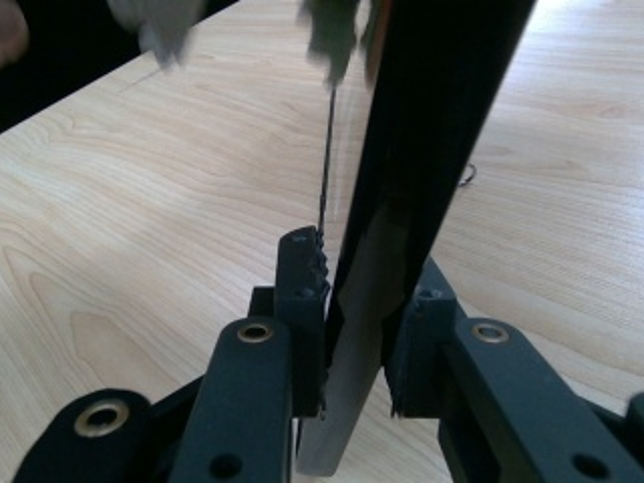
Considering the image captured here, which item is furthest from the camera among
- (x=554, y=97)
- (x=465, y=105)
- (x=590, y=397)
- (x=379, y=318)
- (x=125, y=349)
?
(x=554, y=97)

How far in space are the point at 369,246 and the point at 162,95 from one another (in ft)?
1.419

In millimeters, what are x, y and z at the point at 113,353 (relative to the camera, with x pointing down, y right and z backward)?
(56, -104, -213)

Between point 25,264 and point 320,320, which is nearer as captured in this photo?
point 320,320

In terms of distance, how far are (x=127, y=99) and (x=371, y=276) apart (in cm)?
45.6

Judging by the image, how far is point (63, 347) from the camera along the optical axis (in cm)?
22.2

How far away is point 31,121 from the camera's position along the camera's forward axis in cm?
46.0

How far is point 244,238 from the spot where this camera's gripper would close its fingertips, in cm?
15.1

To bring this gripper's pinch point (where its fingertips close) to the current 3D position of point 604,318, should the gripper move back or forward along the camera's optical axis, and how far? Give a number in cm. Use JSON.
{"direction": "forward", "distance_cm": 6.3}

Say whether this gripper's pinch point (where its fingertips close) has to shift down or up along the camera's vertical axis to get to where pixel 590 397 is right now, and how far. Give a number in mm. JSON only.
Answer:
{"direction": "down", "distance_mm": 47}

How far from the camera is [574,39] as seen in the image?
34.2cm

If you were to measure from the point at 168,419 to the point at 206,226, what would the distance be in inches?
8.50

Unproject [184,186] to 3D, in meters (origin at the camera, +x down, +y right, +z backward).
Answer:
(-0.039, -0.098, -0.307)

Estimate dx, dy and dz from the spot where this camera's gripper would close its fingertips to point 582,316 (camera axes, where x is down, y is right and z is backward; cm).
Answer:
(2.2, 9.9, -6.6)

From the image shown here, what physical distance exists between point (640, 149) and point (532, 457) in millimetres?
254

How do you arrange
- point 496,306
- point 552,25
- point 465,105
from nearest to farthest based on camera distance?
1. point 465,105
2. point 496,306
3. point 552,25

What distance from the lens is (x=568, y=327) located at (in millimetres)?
176

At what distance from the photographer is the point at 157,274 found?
0.812 ft

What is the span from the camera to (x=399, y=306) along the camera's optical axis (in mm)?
73

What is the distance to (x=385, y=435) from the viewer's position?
16.1 centimetres

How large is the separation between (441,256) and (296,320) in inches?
5.95

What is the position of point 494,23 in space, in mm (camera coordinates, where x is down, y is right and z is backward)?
(-21, 17, -43)

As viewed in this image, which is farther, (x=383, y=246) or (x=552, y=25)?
(x=552, y=25)

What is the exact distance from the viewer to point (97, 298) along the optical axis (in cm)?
24.3

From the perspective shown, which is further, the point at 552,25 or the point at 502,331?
the point at 552,25

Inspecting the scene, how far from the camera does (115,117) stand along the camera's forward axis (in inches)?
16.46

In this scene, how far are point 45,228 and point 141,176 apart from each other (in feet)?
0.253
